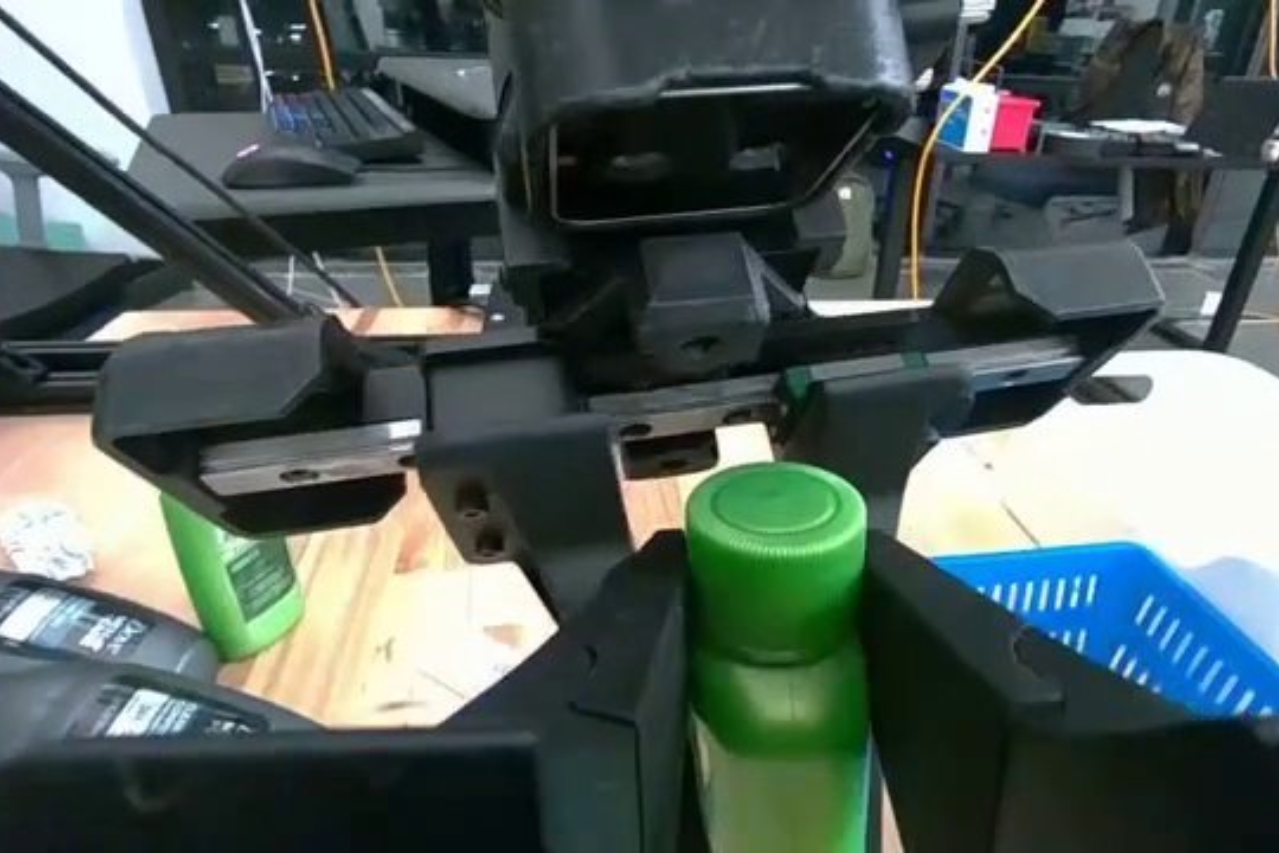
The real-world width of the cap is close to 2 centimeters.
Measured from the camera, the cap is 9 centimeters away.
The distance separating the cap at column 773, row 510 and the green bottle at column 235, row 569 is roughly 28 centimeters.
